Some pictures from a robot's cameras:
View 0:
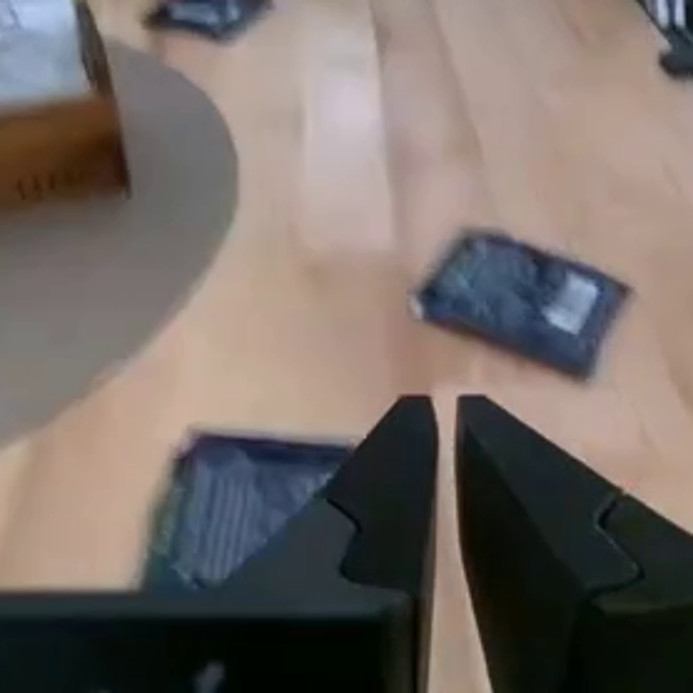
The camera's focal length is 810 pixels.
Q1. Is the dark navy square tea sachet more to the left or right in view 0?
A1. Right.

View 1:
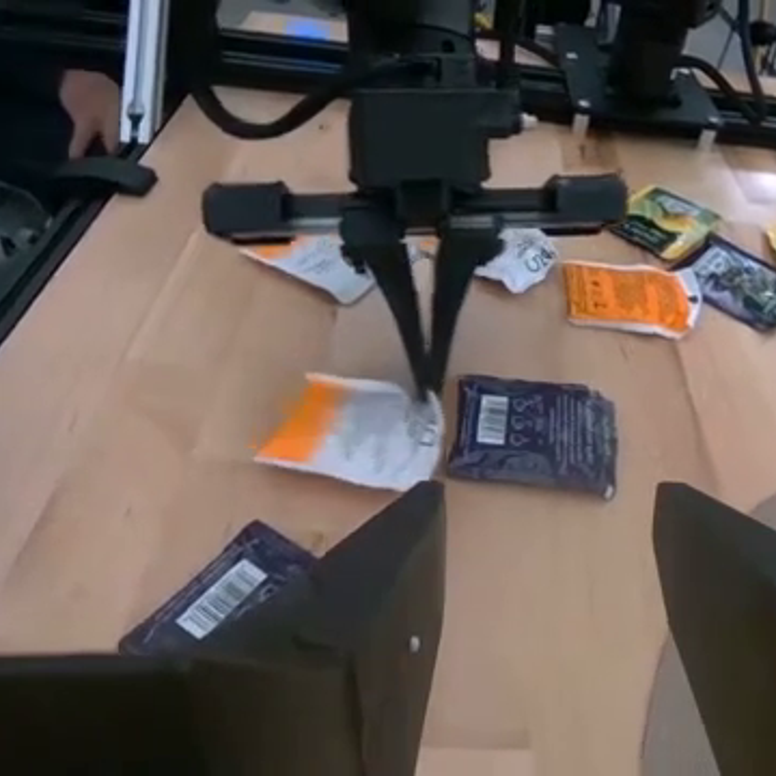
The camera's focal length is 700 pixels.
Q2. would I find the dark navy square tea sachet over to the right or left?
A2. Right.

